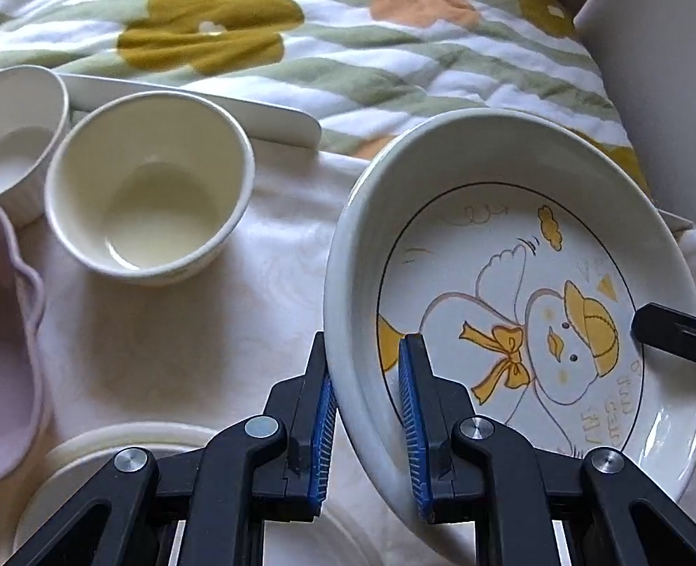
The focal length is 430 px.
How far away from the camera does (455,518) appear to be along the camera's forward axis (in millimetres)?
68

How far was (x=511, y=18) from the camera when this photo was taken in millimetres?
760

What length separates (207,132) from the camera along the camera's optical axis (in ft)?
0.73

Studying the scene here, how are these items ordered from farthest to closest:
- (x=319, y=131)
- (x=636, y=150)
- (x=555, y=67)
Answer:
(x=636, y=150) → (x=555, y=67) → (x=319, y=131)

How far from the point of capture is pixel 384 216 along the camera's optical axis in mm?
127

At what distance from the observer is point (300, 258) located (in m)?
0.26

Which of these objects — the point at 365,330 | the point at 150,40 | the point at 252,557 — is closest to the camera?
the point at 252,557

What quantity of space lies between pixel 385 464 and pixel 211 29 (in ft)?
2.19

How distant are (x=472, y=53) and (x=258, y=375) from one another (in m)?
0.70

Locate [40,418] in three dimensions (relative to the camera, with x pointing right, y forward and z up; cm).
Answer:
(-13.0, 14.2, -6.1)

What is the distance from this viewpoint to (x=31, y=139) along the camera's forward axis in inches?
9.39

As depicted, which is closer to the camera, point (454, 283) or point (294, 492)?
point (294, 492)

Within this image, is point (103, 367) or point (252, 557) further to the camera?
point (103, 367)

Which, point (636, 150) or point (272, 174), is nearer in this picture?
point (272, 174)

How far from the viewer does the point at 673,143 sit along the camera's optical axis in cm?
69.5

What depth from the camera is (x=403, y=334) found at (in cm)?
13.1

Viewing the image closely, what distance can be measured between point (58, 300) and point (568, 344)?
262 mm

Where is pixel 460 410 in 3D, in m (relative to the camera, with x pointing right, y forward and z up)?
(0.023, 0.086, -0.027)

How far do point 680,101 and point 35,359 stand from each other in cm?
107.7

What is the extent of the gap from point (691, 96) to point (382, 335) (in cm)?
95.7

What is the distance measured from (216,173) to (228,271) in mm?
57

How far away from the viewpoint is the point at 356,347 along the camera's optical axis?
109 mm

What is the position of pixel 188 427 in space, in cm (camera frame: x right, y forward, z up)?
(-8.1, 20.0, -7.5)
